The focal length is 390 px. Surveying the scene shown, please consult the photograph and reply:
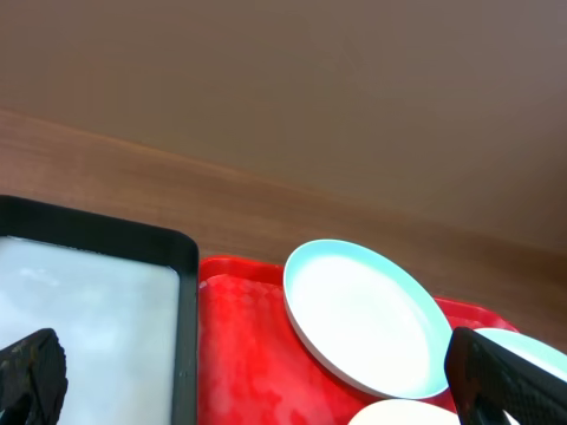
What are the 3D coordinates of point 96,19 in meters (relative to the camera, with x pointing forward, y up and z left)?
(0.476, 0.250, 0.242)

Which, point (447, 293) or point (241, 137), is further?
point (241, 137)

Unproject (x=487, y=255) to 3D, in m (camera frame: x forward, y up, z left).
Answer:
(0.697, -0.076, -0.356)

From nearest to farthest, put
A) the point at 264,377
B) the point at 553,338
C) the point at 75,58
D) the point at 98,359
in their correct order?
the point at 98,359, the point at 264,377, the point at 75,58, the point at 553,338

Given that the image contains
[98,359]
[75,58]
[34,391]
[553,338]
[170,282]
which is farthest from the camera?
[553,338]

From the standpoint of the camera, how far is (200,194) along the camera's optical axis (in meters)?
0.51

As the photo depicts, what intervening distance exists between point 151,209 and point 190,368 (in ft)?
0.80

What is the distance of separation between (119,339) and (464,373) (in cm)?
25.4

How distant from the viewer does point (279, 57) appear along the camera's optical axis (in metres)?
0.54

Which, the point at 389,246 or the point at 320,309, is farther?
the point at 389,246

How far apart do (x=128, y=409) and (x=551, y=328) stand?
56.5 cm

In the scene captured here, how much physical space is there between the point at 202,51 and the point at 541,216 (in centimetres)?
70.8

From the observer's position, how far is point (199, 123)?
22.54 inches

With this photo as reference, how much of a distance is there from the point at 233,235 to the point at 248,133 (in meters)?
0.20

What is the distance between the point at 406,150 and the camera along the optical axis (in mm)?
656

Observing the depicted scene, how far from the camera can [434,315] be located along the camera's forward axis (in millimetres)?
414

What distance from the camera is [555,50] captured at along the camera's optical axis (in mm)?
605

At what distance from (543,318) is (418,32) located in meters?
0.45

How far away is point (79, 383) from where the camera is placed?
238 mm

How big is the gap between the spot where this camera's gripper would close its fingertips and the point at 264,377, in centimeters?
22.6

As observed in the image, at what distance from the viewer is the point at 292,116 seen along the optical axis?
0.59 m

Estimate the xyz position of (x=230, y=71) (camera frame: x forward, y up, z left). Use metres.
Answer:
(0.540, 0.200, 0.075)

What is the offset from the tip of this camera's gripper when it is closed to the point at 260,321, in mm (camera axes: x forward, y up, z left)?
(254, -66, 14)

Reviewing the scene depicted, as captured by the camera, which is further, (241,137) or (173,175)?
(241,137)

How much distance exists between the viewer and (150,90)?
534mm

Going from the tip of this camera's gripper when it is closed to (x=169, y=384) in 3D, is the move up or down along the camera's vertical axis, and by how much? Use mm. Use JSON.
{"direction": "down", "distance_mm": 86}

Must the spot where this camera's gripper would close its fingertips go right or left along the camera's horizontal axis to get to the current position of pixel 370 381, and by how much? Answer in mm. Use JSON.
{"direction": "right", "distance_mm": 82}
